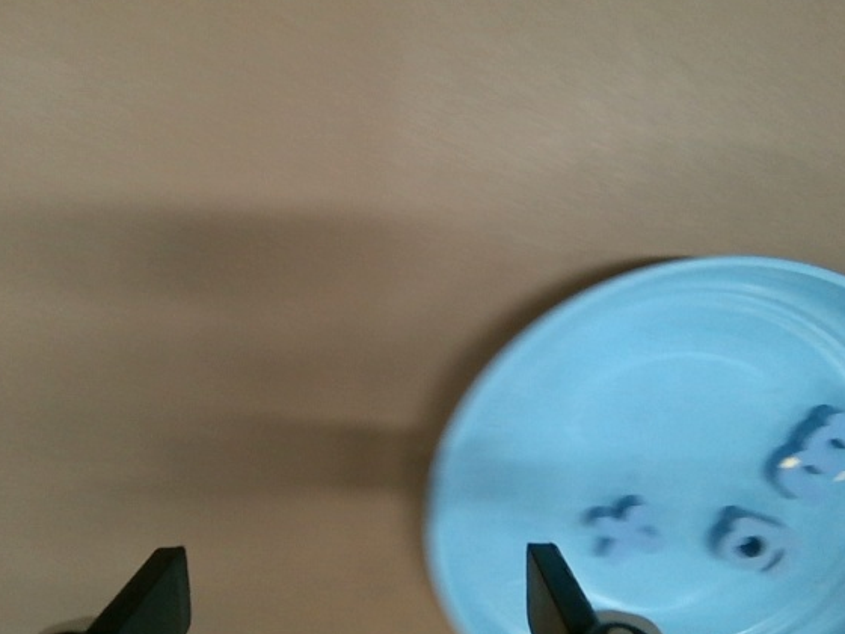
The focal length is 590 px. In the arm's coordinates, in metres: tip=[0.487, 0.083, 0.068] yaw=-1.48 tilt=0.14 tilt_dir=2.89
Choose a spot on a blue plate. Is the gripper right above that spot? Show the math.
Blue plate: at (666, 387)
Spot straight below the gripper: (375, 446)
Offset right in the image ≈ 0.112 m
Offset up in the image ≈ 0.026 m
Image right, in the arm's axes = (cos(yaw), sin(yaw)) = (cos(-1.48), sin(-1.48)) = (0.091, -0.996)
Image up, in the arm's axes = (-sin(yaw), cos(yaw)) = (0.996, 0.091)
Move = offset right × image right + offset up × image up = 0.112 × (0.091, -0.996) + 0.026 × (0.996, 0.091) = (0.036, -0.109) m
Goal = tip + move = (0.487, 0.083) + (0.036, -0.109) = (0.523, -0.026) m
Distance to move = √(0.036² + (-0.109)²) = 0.115 m
Lined up (within 0.02 m)? 0.115 ≥ 0.02, so no
